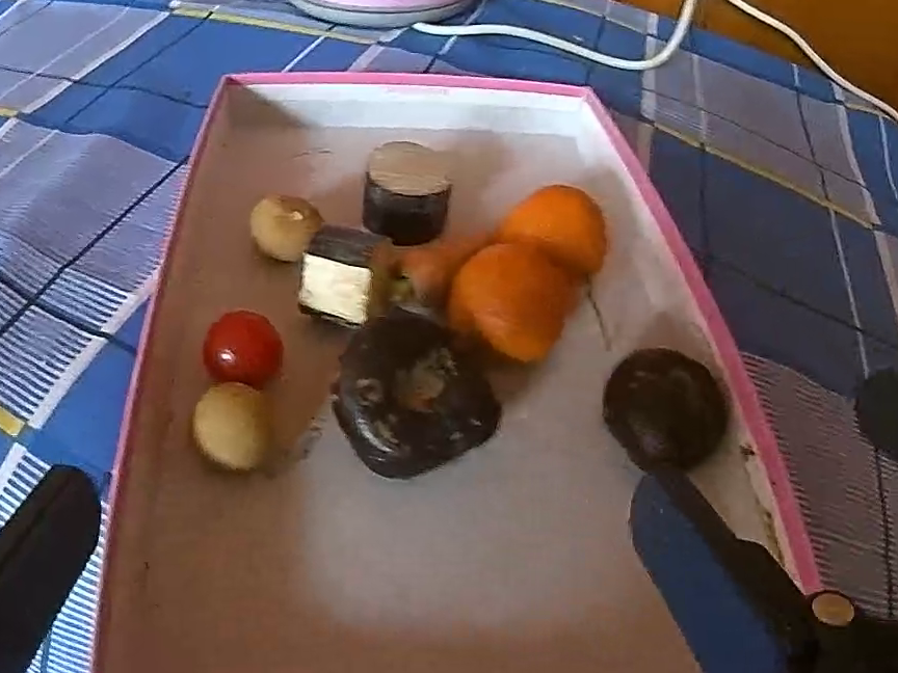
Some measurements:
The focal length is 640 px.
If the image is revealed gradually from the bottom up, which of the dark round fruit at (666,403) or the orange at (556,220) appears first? The dark round fruit
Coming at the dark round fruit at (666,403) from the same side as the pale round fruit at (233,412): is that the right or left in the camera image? Left
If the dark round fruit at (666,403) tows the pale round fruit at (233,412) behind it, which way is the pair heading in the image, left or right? Right
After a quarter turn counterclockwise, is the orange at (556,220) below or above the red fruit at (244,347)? Above
